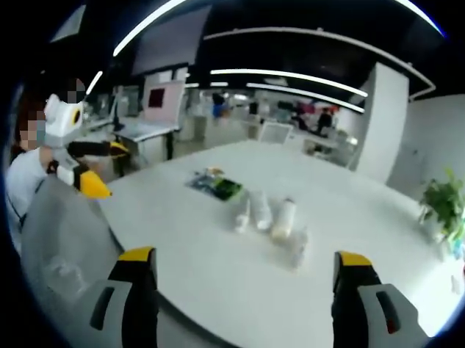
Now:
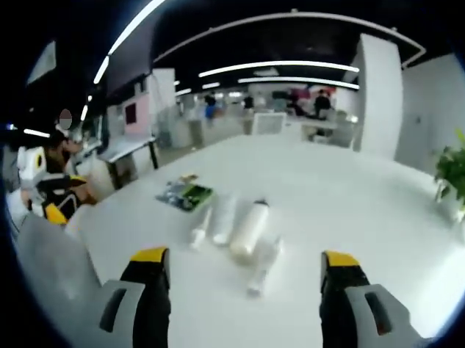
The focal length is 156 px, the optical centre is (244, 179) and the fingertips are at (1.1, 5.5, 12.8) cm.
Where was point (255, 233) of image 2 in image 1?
[290, 223]
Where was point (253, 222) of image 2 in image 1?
[289, 214]
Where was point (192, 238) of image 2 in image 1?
[239, 222]
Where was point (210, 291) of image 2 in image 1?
[259, 266]
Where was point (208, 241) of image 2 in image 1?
[251, 226]
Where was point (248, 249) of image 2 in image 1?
[289, 234]
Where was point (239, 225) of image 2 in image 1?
[277, 216]
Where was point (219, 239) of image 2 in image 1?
[262, 226]
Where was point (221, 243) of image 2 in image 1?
[261, 229]
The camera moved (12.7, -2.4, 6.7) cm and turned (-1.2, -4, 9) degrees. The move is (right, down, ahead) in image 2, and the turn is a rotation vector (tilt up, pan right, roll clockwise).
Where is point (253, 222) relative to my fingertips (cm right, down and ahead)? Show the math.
Match in image 1: (289, 214)
Lens distortion: small
Corrected for the turn = (289, 214) rotated by (1.2, 4, -9) degrees = (306, 203)
Disparity in x = 306 - 253 = 53 px
Pixels from centre = 306 - 244 = 62 px
Depth = (focal length * move right - pixels from centre * move ahead) / disparity = (156 * 12.7 - 62 * 6.7) / 53 = (1981.2 - 415.4) / 53 = 1565.8 / 53 = 29.5 cm
Right of the camera: about 1.8 cm
Down from the camera: about 8.3 cm
Offset = (right, down, depth) - fingertips = (1.8, 8.3, 29.5) - (1.1, 5.5, 12.8) = (0.7, 2.8, 16.7) cm
Between the fingers? no
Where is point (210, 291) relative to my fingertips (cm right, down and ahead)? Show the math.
Match in image 1: (259, 266)
Lens distortion: too large to triangulate
Depth by eye: about 19.5 cm
Right of the camera: about -5.3 cm
Down from the camera: about 17.5 cm
Offset = (right, down, depth) - fingertips = (-5.3, 17.5, 19.5) - (1.1, 5.5, 12.8) = (-6.4, 12.0, 6.7) cm
Between the fingers? no
